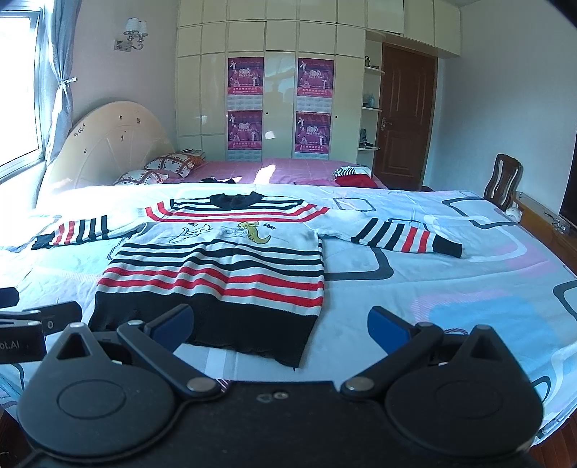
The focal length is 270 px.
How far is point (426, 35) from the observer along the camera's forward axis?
2.09 m

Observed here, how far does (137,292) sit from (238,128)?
2.79m

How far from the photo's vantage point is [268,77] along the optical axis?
2495mm

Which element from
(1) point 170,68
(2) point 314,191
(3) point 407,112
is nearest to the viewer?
(2) point 314,191

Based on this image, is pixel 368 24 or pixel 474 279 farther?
pixel 368 24

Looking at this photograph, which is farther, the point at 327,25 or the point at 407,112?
the point at 407,112

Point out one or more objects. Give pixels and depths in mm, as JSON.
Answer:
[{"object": "light blue bedspread", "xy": [450, 288], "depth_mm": 425}]

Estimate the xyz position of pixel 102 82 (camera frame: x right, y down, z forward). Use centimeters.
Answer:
(-127.6, -114.9, 130.5)

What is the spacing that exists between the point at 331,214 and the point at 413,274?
0.30m

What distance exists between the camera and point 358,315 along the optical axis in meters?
0.38

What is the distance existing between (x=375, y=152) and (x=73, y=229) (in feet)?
11.33

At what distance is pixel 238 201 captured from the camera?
2.447ft

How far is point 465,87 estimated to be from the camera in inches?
89.19

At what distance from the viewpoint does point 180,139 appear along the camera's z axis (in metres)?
2.83

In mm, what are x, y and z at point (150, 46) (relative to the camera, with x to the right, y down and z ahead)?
(-1247, -1860, 1765)

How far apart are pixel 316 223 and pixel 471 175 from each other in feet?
9.46

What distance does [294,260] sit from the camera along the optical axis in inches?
19.55

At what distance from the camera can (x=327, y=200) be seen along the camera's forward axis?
0.80 metres
